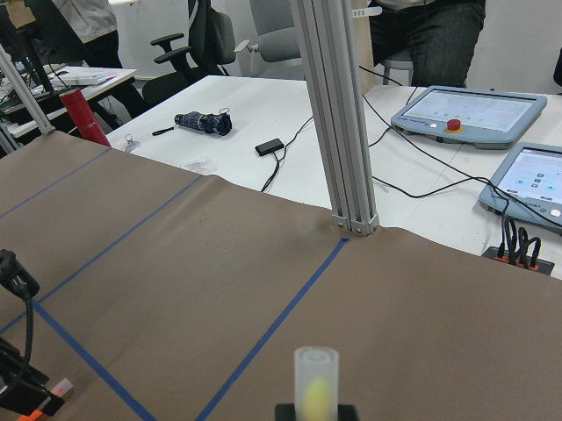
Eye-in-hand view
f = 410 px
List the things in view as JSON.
["brown table covering", "blue tape lines", "metal posts", "white table", "two tablet-like control panels", "black cables", "small black box", "dark cylindrical object", "red cylinder", "office chairs", "seated people", "translucent tube with yellow inside"]
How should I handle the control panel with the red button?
Hold it by its edges, avoiding the red button and cables.
Depth reading at the aluminium post @ <338, 114>?
The camera sees the aluminium post @ <338, 114> at a depth of 504 millimeters.
What's the straight distance from the aluminium post @ <338, 114> over to pixel <166, 280>?
The distance separating the aluminium post @ <338, 114> and pixel <166, 280> is roughly 378 millimeters.
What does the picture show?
A brown-covered work surface marked with blue lines stands beside a white table holding control panels and cables, with people and chairs behind.
